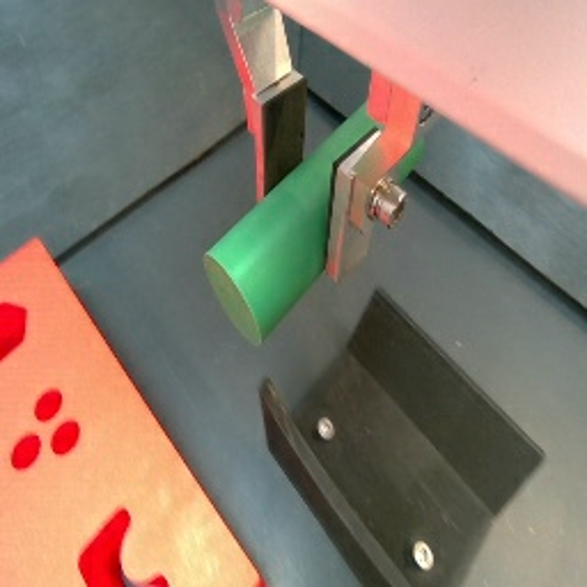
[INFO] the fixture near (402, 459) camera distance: 23 centimeters
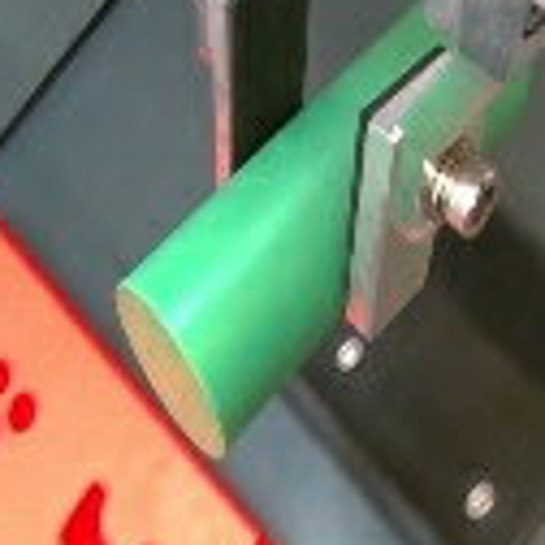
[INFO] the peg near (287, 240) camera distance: 14 centimeters
